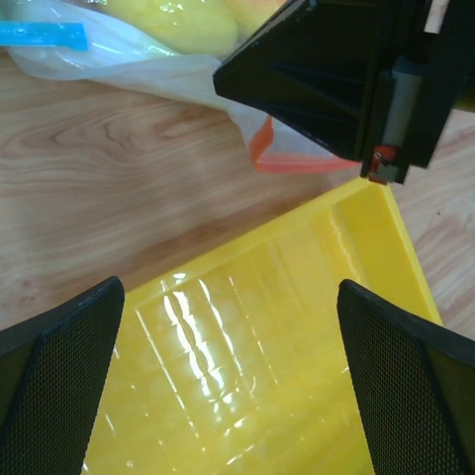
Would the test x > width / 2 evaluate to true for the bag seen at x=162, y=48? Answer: no
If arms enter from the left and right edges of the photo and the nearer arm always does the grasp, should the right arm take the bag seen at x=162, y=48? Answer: no
